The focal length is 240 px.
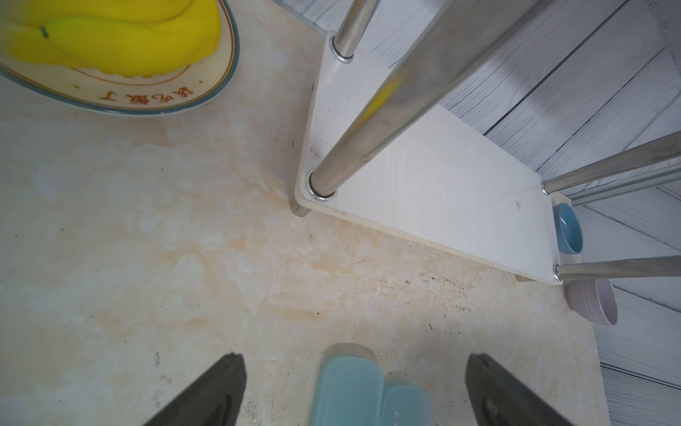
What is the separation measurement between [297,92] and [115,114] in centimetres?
18.1

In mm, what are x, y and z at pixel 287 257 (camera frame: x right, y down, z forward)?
(-65, 32, 255)

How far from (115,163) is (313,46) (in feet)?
0.877

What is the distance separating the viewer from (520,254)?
369 millimetres

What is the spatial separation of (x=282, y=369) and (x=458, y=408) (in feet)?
0.854

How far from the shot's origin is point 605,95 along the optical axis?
433 millimetres

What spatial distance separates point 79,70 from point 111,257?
0.139 m

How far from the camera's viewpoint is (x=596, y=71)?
15.65 inches

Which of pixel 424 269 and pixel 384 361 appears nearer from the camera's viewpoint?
pixel 384 361

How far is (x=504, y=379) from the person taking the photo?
0.249 ft

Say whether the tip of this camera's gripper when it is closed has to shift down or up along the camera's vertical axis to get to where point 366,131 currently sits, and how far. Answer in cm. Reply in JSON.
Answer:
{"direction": "up", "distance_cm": 10.3}

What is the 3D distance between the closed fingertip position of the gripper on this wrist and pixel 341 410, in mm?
185

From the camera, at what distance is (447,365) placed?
334 millimetres

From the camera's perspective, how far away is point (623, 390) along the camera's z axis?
56.5 centimetres

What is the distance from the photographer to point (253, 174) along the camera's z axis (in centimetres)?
25.3

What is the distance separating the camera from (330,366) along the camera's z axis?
246mm

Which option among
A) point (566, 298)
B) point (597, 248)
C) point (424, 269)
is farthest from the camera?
point (597, 248)

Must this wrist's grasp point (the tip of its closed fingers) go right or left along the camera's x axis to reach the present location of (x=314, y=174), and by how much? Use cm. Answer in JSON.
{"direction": "left", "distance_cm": 2.9}

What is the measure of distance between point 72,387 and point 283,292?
15.4 centimetres

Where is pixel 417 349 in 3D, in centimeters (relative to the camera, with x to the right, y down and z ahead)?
(9.1, 15.2, 31.5)

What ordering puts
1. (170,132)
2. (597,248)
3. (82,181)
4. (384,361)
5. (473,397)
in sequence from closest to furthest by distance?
(473,397) < (82,181) < (170,132) < (384,361) < (597,248)

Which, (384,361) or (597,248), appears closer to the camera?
(384,361)

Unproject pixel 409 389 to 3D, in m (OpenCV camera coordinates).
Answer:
(0.070, 0.180, 0.280)

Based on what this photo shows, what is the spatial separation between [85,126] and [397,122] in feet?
0.820

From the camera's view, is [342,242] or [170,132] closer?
[170,132]

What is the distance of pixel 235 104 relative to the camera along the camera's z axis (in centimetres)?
25.9

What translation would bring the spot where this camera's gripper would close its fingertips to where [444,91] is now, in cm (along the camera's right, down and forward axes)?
(4.2, -10.7, 1.1)
